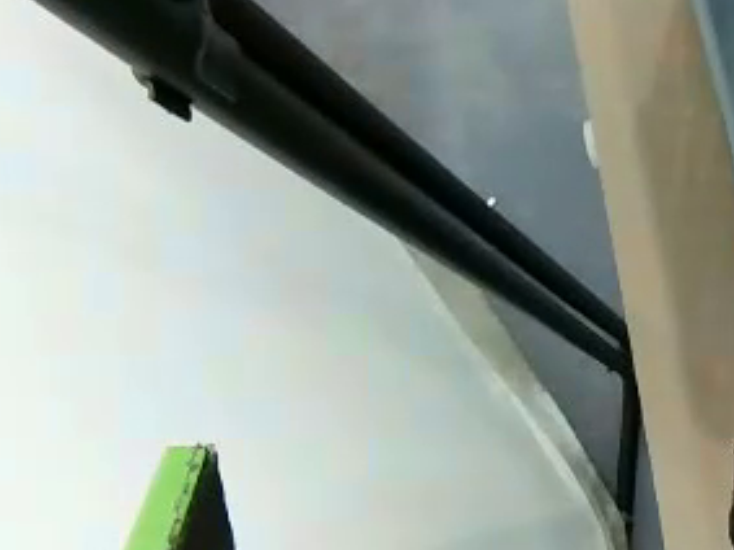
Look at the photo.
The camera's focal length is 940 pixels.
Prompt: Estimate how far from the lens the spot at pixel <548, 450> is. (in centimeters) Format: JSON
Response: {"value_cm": 131.6}

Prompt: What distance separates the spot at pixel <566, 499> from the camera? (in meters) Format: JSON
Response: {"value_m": 1.229}

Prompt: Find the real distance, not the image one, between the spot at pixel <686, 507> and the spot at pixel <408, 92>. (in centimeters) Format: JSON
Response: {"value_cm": 120.8}

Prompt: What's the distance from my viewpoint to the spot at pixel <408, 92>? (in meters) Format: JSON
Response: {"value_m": 1.566}

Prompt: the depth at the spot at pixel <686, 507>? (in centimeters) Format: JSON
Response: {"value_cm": 43.8}

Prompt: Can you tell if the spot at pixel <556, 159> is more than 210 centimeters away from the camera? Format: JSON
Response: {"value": false}

